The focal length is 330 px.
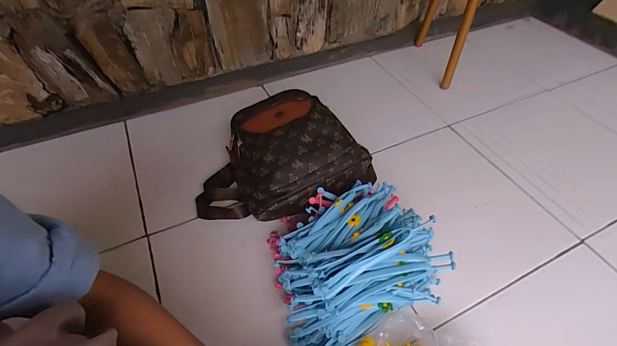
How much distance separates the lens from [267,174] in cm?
61.3

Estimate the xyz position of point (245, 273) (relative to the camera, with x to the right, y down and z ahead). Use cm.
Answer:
(-12.6, 20.0, 65.0)

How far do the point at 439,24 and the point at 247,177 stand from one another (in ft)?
3.046

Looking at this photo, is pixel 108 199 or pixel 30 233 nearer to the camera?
pixel 30 233

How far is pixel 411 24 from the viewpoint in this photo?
1.097m

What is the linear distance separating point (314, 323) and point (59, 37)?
0.774m

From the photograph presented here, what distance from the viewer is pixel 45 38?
0.687 metres

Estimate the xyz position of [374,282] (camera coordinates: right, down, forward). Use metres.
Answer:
(0.100, 0.166, 0.493)

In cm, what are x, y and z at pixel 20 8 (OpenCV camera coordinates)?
(-56.4, -32.2, 64.0)

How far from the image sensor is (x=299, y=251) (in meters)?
0.532

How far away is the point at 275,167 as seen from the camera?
61.2 centimetres

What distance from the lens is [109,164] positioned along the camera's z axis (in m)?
0.830

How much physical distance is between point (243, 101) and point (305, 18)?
0.291m

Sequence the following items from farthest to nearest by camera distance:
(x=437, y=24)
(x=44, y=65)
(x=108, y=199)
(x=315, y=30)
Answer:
(x=437, y=24) → (x=315, y=30) → (x=108, y=199) → (x=44, y=65)

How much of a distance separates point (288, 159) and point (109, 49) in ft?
1.686

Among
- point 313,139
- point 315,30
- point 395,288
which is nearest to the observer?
point 395,288

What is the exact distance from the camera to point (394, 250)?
49.5cm

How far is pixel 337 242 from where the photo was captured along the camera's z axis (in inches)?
21.33

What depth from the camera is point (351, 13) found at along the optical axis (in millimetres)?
972

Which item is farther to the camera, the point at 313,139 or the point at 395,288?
the point at 313,139

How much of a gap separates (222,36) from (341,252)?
0.676 m

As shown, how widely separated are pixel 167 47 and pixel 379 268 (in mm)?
720

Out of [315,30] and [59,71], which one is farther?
[315,30]
